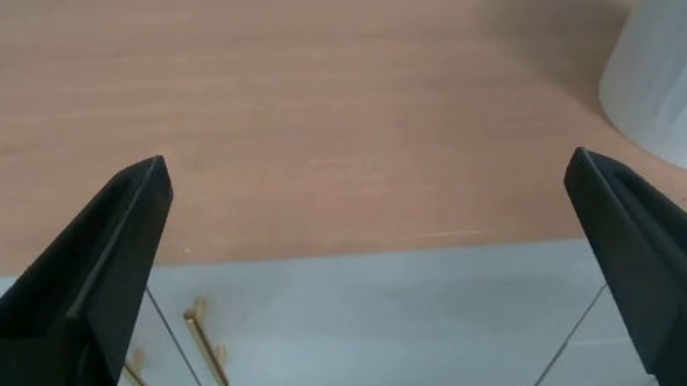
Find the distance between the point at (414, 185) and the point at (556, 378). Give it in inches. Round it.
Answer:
Looks like 13 in.
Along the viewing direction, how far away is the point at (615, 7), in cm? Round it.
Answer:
56 cm from the camera.
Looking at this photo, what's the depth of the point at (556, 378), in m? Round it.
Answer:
0.57 m from the camera.
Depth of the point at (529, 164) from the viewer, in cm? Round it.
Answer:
About 41 cm from the camera.
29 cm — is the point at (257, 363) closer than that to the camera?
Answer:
no
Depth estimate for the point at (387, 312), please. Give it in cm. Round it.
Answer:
It's 42 cm away.
